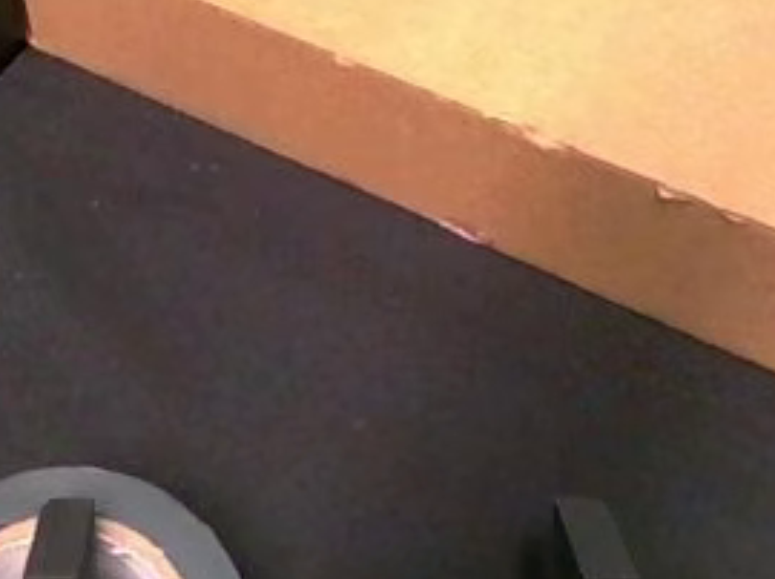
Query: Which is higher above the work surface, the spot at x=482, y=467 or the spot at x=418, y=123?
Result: the spot at x=418, y=123
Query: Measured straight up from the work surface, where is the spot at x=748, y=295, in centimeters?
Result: around 2 centimeters
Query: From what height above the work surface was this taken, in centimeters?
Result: around 19 centimeters
